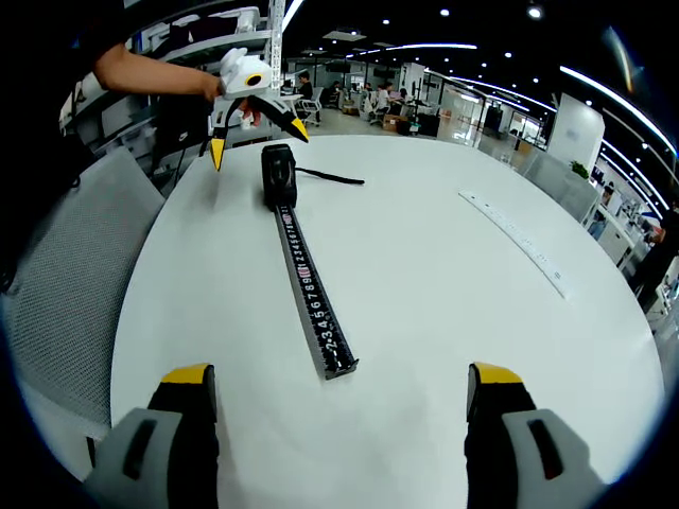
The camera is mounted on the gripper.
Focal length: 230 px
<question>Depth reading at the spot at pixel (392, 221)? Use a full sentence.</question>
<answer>Looking through the camera, the spot at pixel (392, 221) is about 12 inches away.</answer>
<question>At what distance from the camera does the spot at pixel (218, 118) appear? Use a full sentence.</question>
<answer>The spot at pixel (218, 118) lies at roughly 10 inches from the camera.</answer>
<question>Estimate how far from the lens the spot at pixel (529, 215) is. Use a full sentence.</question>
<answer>The camera sees the spot at pixel (529, 215) at a depth of 15 inches.</answer>
